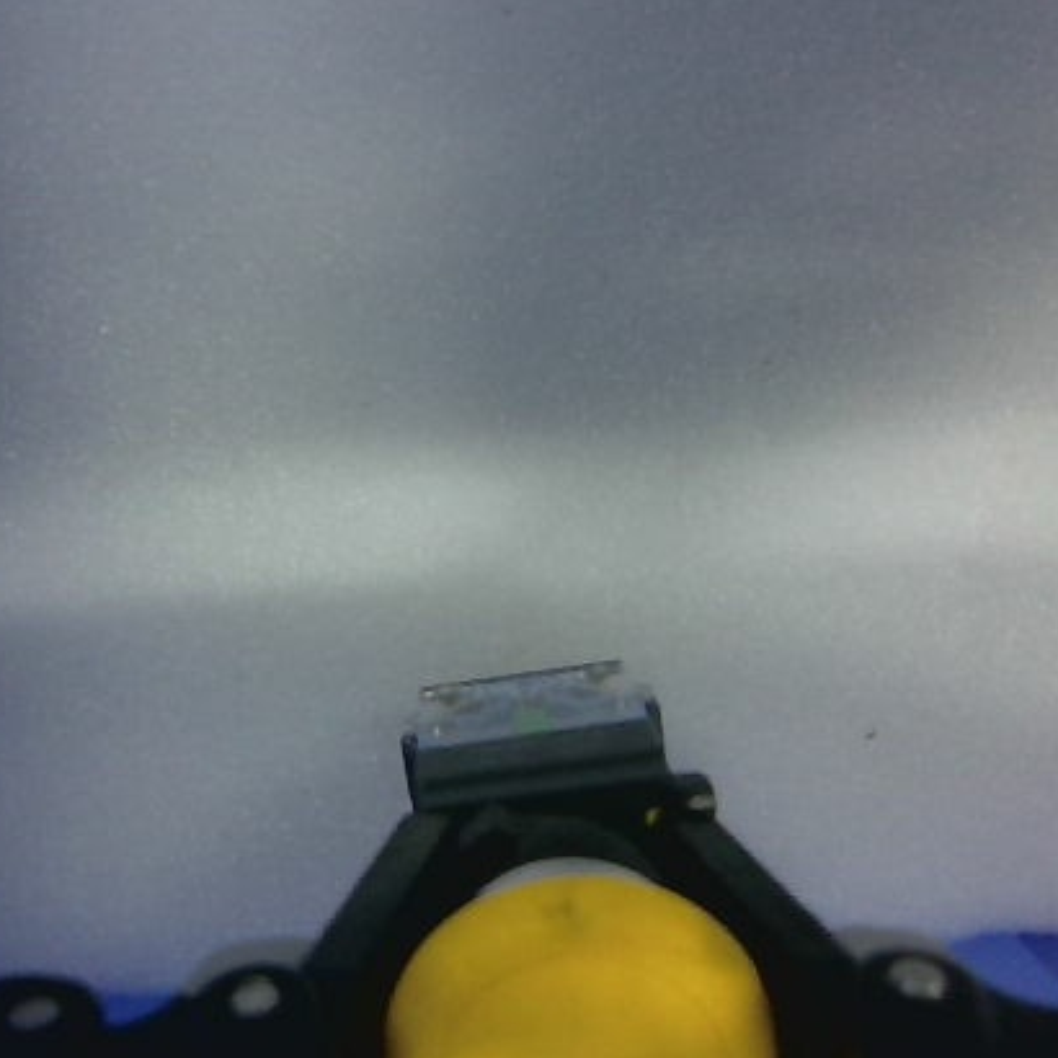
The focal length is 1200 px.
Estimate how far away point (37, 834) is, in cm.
19.7
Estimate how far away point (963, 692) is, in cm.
20.5
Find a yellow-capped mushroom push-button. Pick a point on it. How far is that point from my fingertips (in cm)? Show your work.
Where the fingertips would meet: pixel (552, 876), depth ≈ 16.0 cm
Yellow-capped mushroom push-button: pixel (576, 992), depth ≈ 11.3 cm
Forward = object depth - fingertip depth = 11.3 - 16.0 = -4.7 cm
Right of the fingertips ≈ -0.1 cm
Down from the fingertips ≈ -0.6 cm
Distance = √(forward² + right² + down²) = √((-4.7)² + (-0.1)² + (-0.6)²) = 4.7 cm
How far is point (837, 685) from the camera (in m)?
0.203
